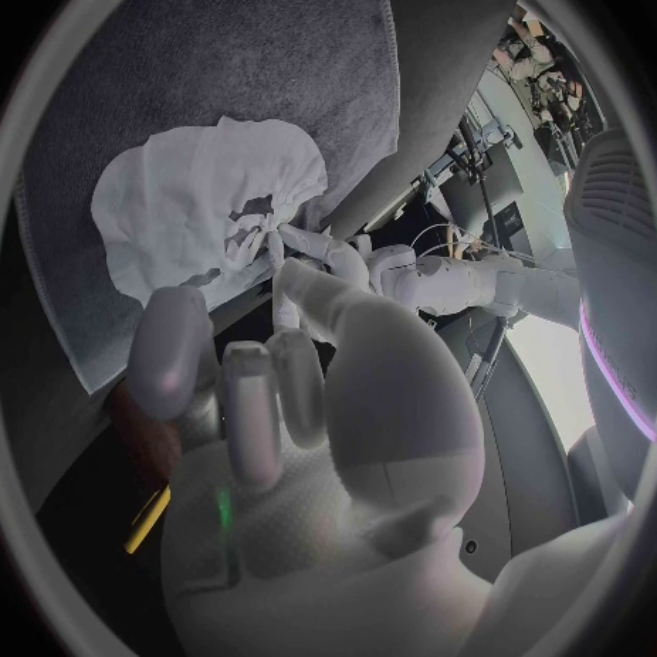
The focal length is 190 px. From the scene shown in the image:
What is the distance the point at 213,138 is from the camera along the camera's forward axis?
6.4 centimetres

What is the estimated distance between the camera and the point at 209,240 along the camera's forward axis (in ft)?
0.42

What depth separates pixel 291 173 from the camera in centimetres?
13.7

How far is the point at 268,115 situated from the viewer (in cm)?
7.7

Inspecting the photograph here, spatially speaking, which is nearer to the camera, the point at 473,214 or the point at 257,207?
the point at 257,207

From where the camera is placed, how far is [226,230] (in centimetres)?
13.5

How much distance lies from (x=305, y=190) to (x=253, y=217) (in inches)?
2.27

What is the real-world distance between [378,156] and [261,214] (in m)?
0.17

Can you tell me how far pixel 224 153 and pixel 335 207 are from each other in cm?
25.0

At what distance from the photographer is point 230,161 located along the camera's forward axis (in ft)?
0.28

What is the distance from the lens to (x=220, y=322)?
1.191 feet

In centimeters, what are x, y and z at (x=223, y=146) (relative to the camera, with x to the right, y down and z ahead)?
(-5.5, -7.6, 7.3)

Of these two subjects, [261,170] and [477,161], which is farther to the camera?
[477,161]

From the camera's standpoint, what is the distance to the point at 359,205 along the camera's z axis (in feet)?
1.25

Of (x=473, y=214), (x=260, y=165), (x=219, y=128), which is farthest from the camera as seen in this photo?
(x=473, y=214)

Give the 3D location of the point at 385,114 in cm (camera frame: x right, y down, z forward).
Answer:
(5.5, -16.5, 13.4)

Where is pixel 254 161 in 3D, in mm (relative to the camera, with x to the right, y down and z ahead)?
(-47, -85, 98)

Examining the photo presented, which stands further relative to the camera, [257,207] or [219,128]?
[257,207]

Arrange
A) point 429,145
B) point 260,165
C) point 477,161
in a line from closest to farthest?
point 260,165 → point 429,145 → point 477,161

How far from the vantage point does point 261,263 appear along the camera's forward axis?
0.26 meters

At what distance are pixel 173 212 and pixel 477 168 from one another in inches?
34.47

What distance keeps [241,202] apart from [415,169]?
0.48 m

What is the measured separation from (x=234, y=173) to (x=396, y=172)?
0.37 metres
